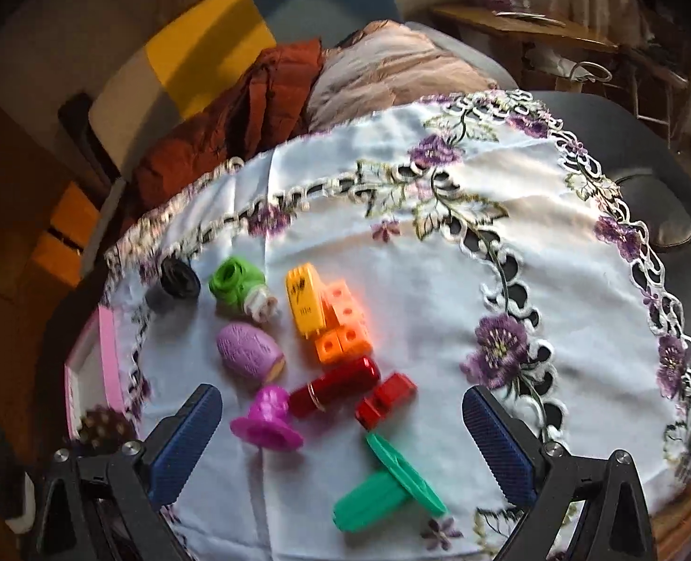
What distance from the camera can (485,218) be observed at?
9.71 inches

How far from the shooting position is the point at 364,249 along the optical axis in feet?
0.894

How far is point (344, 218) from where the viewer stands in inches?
11.70

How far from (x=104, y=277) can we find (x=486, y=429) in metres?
0.686

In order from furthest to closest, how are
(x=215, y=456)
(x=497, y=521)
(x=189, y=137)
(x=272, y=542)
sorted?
(x=189, y=137)
(x=215, y=456)
(x=272, y=542)
(x=497, y=521)

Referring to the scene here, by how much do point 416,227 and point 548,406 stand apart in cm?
19.4

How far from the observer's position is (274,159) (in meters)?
0.387

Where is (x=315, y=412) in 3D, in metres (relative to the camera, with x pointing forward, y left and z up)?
(0.212, 0.024, -0.104)

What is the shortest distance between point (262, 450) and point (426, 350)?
0.522 feet

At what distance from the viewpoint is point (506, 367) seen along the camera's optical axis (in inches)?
7.15

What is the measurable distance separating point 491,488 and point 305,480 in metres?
0.141

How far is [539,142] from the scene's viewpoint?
268mm

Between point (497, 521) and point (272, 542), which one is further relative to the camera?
point (272, 542)

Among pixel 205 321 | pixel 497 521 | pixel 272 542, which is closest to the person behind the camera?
pixel 497 521

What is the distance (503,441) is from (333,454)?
0.157m

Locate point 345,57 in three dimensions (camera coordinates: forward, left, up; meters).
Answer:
(0.514, -0.003, 0.510)

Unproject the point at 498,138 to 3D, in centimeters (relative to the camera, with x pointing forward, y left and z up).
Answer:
(28.8, -18.7, 17.8)

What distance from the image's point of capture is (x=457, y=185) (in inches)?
10.77

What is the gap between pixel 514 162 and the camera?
26.5 centimetres

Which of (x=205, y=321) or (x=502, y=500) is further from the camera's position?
(x=205, y=321)

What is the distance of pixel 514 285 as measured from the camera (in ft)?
0.688

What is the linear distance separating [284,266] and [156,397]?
217mm

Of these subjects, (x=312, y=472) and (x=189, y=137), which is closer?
(x=312, y=472)
